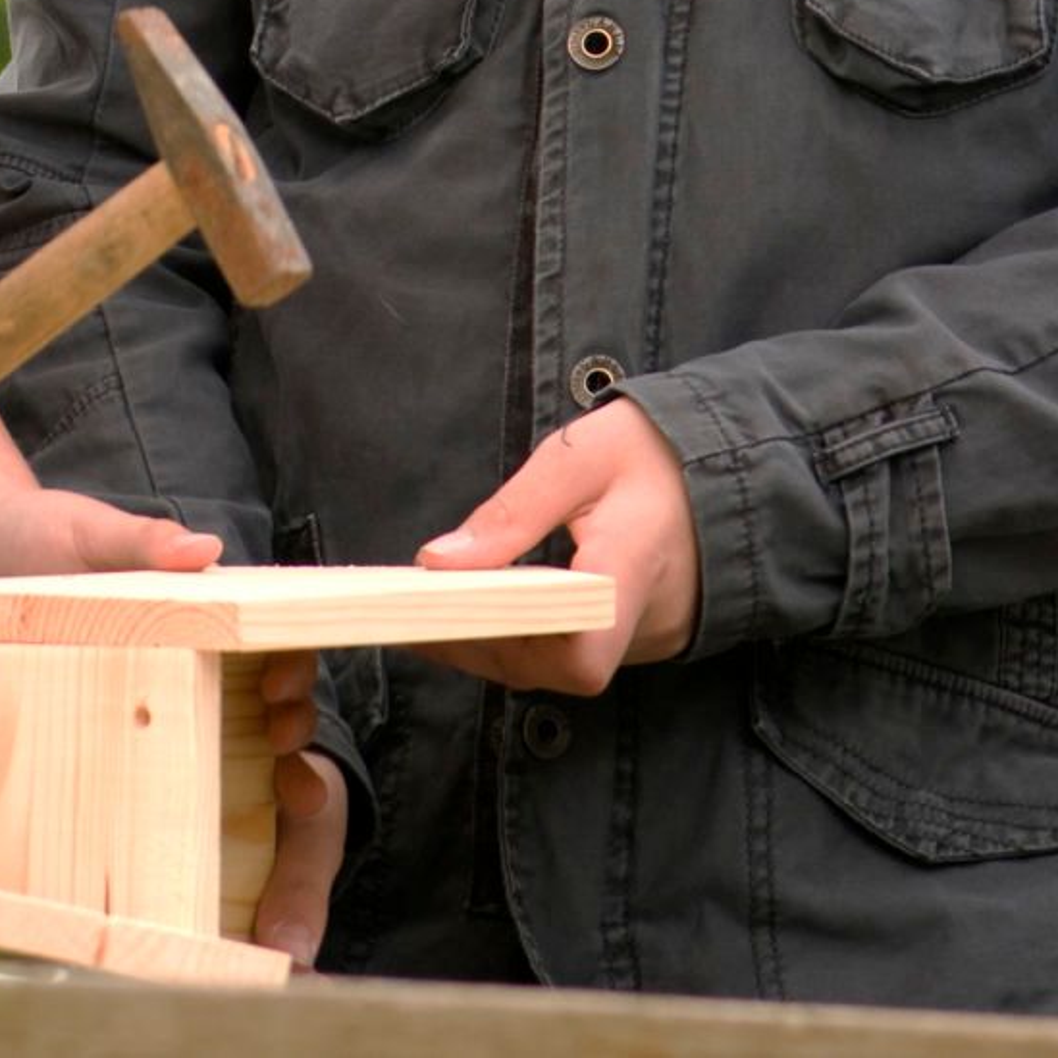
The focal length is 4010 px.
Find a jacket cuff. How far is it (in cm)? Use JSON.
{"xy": [746, 519], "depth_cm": 138.7}
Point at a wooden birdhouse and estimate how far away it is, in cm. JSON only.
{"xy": [112, 746], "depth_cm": 126.7}
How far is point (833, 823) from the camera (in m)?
1.447
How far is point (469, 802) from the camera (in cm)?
151.2
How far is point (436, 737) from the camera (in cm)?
152.5
